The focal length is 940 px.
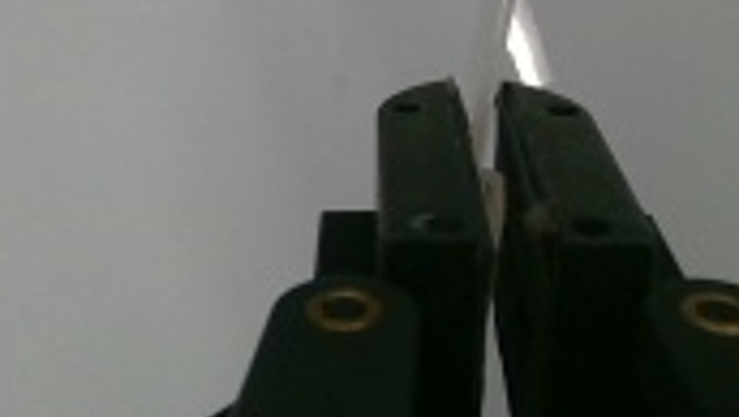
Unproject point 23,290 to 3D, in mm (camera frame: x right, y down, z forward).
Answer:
(-61, 14, 168)

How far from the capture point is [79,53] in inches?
7.22

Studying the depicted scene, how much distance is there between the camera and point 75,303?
168mm

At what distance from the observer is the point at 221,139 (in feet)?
0.590

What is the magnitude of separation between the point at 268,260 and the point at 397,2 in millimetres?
61

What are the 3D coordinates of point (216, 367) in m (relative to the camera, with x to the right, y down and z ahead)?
(-0.026, 0.027, 0.166)

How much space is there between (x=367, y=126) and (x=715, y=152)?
0.074m

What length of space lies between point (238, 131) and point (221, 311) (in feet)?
0.115

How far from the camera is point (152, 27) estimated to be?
18.7 cm

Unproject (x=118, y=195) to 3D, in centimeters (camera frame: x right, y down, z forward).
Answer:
(-4.6, -0.3, 17.5)

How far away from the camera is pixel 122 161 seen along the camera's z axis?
177mm

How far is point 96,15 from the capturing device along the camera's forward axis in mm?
187

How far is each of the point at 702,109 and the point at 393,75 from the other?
0.239ft

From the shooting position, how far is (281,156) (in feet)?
0.589

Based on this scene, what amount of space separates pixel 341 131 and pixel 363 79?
12 millimetres

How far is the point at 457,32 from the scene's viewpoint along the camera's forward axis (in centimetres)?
19.2

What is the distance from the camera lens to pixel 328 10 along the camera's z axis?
19.1 cm
